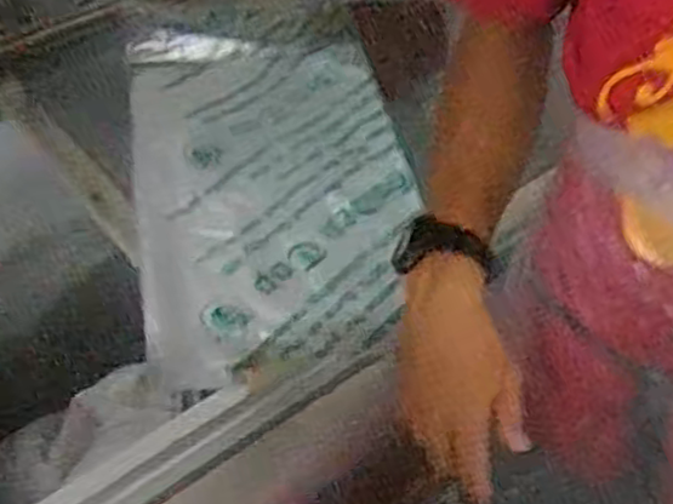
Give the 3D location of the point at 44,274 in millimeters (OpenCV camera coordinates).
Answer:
(-415, 32, 1199)

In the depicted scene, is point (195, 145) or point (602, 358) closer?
point (602, 358)

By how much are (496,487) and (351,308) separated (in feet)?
0.660

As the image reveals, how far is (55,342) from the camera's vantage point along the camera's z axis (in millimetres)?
1262

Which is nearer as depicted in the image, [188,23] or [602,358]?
[602,358]

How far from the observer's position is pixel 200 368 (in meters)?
0.749

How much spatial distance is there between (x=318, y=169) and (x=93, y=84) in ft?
1.175

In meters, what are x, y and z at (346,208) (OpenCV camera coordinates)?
(0.010, -0.044, 0.863)

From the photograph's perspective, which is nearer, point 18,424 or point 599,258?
point 599,258

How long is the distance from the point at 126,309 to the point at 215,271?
47.8cm

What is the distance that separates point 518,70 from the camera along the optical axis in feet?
3.065

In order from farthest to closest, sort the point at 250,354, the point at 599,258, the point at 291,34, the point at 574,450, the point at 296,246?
the point at 291,34 → the point at 296,246 → the point at 250,354 → the point at 574,450 → the point at 599,258

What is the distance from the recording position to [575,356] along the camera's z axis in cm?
64.8

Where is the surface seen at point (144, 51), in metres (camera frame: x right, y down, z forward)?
(-0.240, -0.251, 1.063)

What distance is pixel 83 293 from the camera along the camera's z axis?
121.8 centimetres

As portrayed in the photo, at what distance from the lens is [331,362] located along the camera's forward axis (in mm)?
743

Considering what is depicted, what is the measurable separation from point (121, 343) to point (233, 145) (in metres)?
0.489

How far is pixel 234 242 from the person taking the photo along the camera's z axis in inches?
32.80

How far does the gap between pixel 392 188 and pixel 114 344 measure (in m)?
0.599

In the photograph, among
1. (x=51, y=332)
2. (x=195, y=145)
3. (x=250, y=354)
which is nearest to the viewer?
(x=250, y=354)

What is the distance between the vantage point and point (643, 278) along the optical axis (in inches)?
22.38

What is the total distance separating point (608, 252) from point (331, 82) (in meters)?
0.505

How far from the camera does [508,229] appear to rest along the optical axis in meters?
0.634
